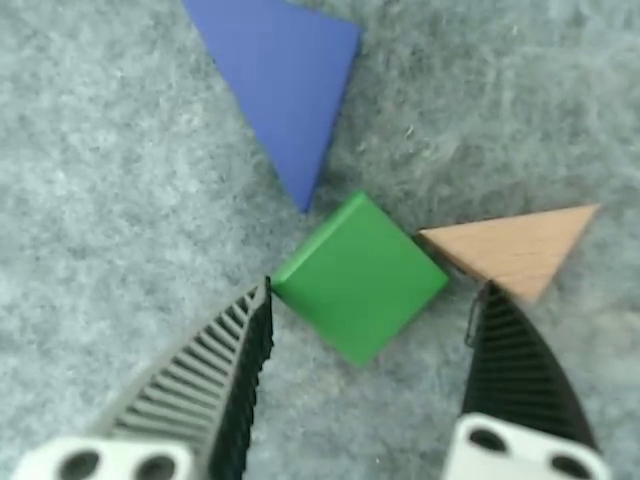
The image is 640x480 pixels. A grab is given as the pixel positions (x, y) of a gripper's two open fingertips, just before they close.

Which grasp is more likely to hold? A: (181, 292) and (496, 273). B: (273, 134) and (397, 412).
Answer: B

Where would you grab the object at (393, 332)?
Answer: [[275, 195], [490, 322]]

